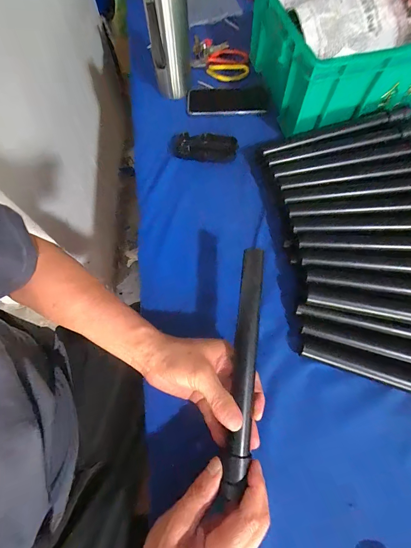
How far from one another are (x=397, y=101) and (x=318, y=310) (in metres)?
0.403

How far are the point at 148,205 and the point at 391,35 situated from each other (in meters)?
0.467

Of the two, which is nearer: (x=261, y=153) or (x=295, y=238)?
(x=295, y=238)

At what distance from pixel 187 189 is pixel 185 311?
216 millimetres

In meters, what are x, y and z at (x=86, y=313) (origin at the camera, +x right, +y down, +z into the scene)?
(-0.140, 0.045, 0.318)

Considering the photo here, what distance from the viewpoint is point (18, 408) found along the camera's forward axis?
0.832 feet

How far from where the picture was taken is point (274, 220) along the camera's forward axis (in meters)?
0.422

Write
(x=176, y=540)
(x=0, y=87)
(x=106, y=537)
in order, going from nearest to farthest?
(x=176, y=540) < (x=0, y=87) < (x=106, y=537)

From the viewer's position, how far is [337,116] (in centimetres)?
48.4

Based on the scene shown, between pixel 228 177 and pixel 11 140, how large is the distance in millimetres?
396

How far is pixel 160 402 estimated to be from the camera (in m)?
0.340

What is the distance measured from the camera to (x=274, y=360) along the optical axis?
1.229 feet

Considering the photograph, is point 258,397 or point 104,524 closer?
point 258,397

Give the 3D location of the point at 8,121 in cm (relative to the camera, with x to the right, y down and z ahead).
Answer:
(-31.2, -24.2, 40.7)

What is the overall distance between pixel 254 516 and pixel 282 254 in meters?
0.295

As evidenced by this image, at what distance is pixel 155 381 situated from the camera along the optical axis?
31.6 cm

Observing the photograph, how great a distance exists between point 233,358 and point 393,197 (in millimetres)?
333

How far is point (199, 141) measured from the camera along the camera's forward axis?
0.493 metres

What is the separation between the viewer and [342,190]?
0.420 metres

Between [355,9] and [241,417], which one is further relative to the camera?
[355,9]

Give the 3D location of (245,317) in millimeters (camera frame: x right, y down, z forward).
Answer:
(46, 49, 324)

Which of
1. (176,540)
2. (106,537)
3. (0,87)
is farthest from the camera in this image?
(106,537)

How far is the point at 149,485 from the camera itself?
41.9cm
